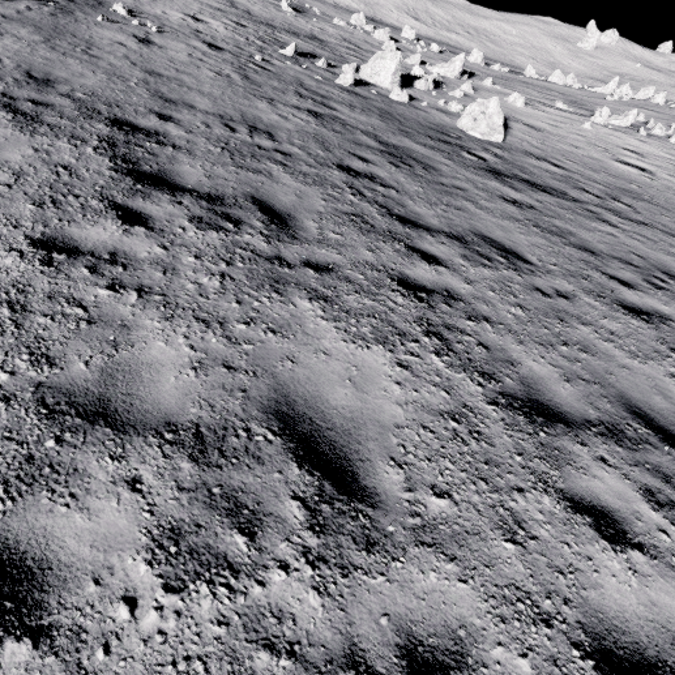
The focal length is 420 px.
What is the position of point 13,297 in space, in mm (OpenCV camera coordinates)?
(-2805, -355, 3644)

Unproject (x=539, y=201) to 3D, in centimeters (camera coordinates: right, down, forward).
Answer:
(506, -340, 1036)

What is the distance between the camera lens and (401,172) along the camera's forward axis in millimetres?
9299

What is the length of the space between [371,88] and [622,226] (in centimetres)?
1123

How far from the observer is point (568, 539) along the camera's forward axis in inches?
128

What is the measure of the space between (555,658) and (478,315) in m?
3.72

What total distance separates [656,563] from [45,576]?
4247 millimetres

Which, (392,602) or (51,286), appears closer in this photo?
(392,602)

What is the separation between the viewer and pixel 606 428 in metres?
4.41

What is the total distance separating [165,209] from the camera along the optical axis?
5430mm

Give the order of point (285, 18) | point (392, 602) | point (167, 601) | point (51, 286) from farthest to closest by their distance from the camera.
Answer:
point (285, 18) > point (51, 286) > point (392, 602) > point (167, 601)

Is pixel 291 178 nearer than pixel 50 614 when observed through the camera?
No

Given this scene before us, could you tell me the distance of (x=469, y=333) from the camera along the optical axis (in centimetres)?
510

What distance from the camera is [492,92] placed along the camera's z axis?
24.7 metres

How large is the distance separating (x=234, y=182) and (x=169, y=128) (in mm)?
2234

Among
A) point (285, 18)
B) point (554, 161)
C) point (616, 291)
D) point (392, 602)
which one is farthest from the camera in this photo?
point (285, 18)

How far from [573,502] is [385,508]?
174 cm

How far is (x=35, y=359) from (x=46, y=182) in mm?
3141

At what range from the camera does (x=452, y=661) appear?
243cm

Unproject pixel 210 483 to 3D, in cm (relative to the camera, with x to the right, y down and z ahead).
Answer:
(-86, 99, 285)

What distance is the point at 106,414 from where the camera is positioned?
304 centimetres

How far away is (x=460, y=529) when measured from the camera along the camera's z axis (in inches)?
121

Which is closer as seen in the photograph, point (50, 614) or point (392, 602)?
point (50, 614)
